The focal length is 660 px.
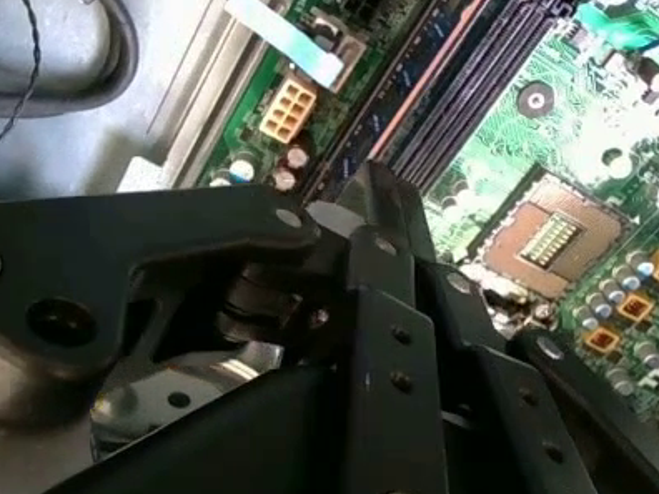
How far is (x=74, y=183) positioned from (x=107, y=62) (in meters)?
0.05

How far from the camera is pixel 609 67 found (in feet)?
0.65

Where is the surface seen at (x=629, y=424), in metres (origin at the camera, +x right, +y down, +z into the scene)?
(0.048, 0.028, 0.103)

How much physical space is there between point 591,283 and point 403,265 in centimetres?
15.4

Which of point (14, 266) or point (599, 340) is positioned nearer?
point (14, 266)

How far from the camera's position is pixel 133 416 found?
29.9 cm

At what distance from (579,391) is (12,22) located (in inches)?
7.87

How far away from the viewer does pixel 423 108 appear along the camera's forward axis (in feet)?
0.67

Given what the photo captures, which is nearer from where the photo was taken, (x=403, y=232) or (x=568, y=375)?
(x=568, y=375)

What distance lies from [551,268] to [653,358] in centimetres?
6.0

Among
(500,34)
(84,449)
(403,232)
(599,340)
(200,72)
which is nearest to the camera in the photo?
(84,449)

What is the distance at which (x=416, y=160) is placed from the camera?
0.21 metres

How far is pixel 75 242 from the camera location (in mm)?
81

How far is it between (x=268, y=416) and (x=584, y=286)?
19.7 centimetres

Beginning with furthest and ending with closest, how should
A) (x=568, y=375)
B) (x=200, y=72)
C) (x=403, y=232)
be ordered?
1. (x=200, y=72)
2. (x=403, y=232)
3. (x=568, y=375)

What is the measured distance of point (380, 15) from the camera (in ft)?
0.62

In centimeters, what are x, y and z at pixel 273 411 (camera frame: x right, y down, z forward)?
(-0.7, 2.0, 7.9)

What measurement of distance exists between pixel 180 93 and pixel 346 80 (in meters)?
0.06

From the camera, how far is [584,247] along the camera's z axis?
234 mm

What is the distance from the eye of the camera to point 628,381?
0.27 m

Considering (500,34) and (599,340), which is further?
(599,340)

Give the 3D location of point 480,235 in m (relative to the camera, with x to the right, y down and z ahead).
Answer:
(0.054, -0.004, 0.233)

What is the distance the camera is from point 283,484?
0.231ft
